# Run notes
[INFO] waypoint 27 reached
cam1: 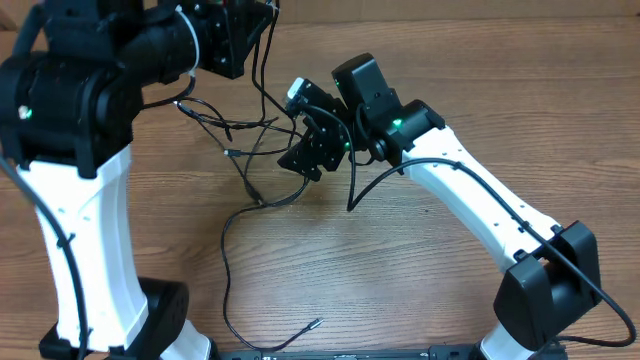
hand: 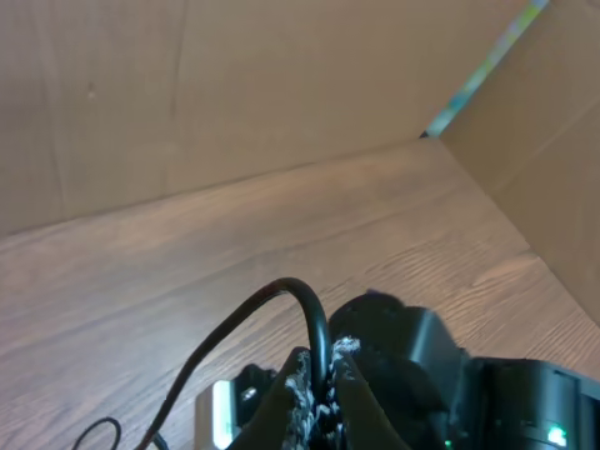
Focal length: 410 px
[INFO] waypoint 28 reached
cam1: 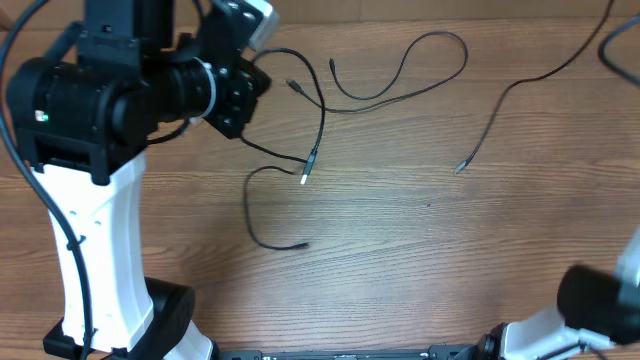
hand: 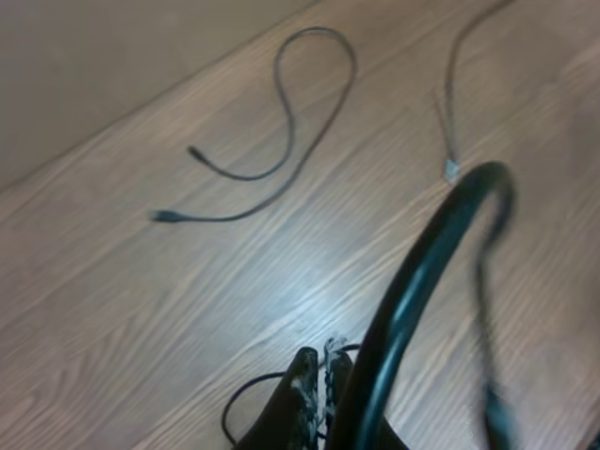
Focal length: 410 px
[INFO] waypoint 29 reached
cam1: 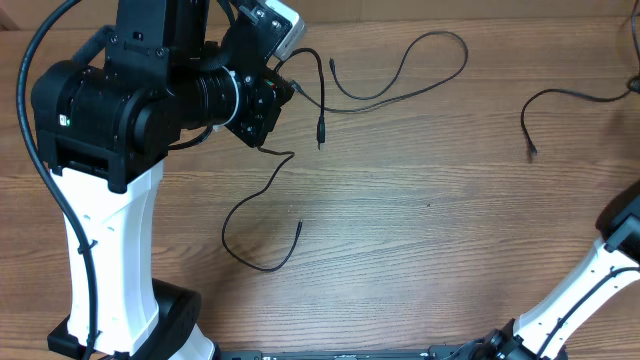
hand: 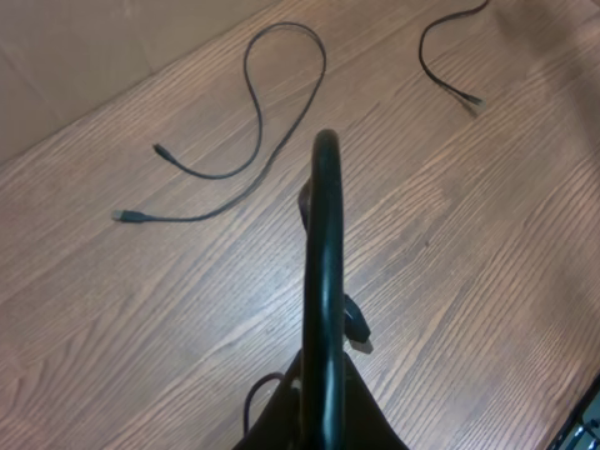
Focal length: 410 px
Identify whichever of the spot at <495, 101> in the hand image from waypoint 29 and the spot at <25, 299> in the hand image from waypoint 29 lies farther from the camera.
the spot at <495, 101> in the hand image from waypoint 29
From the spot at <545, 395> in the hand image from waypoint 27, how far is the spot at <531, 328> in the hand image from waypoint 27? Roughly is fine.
approx. 68 centimeters
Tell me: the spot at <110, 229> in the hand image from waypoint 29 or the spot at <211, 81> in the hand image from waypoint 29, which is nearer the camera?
the spot at <110, 229> in the hand image from waypoint 29
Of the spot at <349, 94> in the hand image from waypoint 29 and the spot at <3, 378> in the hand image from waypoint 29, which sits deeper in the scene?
the spot at <349, 94> in the hand image from waypoint 29
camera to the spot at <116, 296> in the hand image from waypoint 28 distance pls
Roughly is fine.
approx. 53 centimeters
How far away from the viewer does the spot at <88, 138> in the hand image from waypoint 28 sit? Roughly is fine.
approx. 61 centimeters
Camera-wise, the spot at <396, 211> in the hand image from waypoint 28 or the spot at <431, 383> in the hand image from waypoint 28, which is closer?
the spot at <431, 383> in the hand image from waypoint 28
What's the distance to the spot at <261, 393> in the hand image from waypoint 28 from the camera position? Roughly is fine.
approx. 49 centimeters
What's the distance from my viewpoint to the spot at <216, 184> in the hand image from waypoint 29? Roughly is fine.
approx. 58 centimeters
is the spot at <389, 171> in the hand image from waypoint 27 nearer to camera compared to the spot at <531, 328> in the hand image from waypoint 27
no
